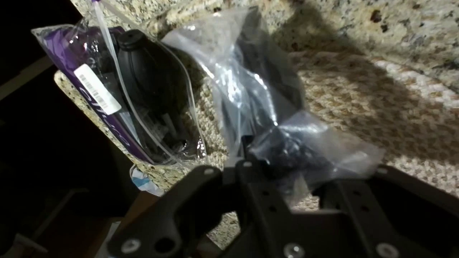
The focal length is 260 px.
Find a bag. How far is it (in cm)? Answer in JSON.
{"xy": [126, 72], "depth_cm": 24.6}
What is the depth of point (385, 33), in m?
0.209
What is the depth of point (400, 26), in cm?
20.3
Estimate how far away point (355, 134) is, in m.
0.277
